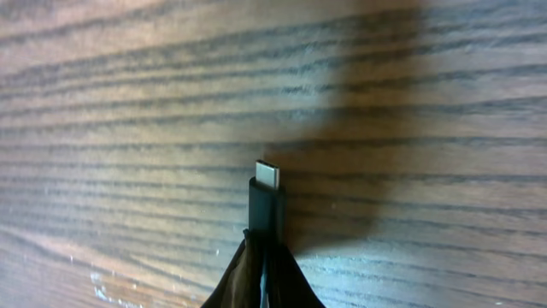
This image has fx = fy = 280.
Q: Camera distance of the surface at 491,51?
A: 6.2 centimeters.
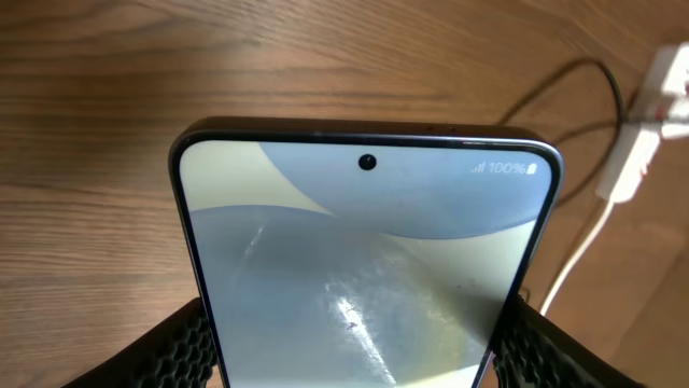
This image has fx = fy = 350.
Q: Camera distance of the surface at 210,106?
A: 24.7 centimeters.
